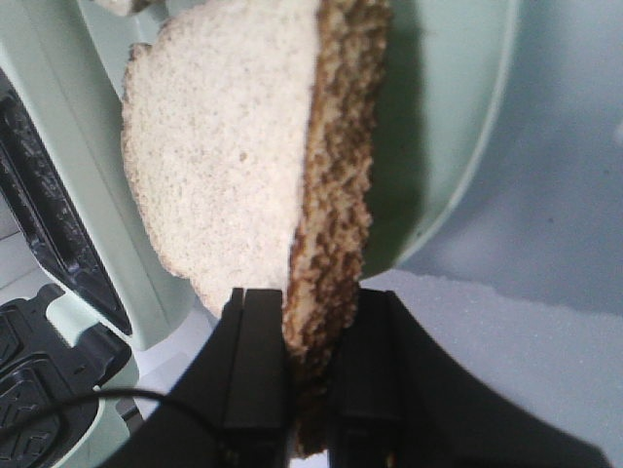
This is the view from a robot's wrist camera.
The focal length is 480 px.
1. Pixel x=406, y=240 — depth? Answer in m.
0.126 m
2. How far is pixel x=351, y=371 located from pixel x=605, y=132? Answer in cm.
6.5 cm
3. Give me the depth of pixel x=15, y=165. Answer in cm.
29.7 cm
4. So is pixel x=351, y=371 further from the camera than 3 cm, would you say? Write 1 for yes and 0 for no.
1
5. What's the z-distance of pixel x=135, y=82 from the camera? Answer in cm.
17.4 cm
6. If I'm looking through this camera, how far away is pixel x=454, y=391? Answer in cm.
7.6 cm
